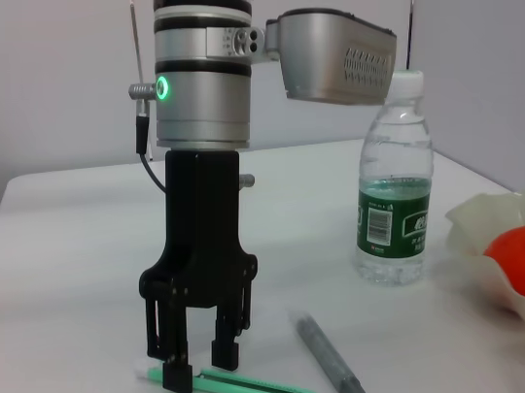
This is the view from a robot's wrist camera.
Q1. Can you estimate how wide the bottle near column 392, row 194 actually is?
(a) 11.8 cm
(b) 5.9 cm
(c) 2.9 cm
A1. b

Q2. Depth reading at the bottle near column 392, row 194?
(a) 11.0 cm
(b) 5.2 cm
(c) 23.1 cm
(d) 48.4 cm
A2. d

Q3. What size is the bottle near column 392, row 194 along its longest edge?
(a) 3.1 cm
(b) 5.6 cm
(c) 10.0 cm
(d) 18.0 cm
A3. d

